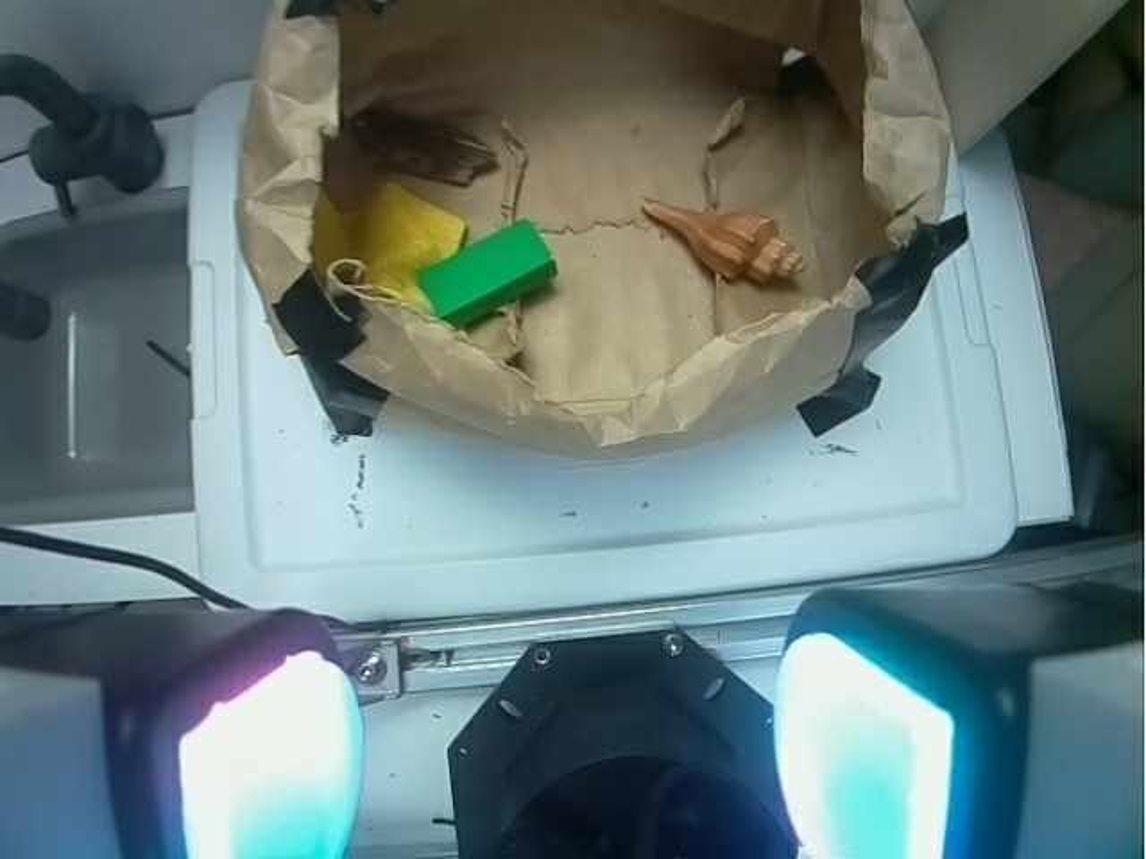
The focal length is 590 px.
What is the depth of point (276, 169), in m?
0.191
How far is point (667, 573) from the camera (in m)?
0.288
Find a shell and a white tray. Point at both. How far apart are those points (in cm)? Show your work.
Shell: at (731, 240), depth: about 27.1 cm
White tray: at (625, 519), depth: about 29.1 cm
Offset in the image plane: about 14.0 cm
Depth offset = 29.1 - 27.1 = 2.0 cm
Straight-line distance = sqrt(offset in the image plane^2 + depth offset^2) = sqrt(14.0^2 + 2.0^2) = 14.1 cm
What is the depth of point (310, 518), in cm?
29.6
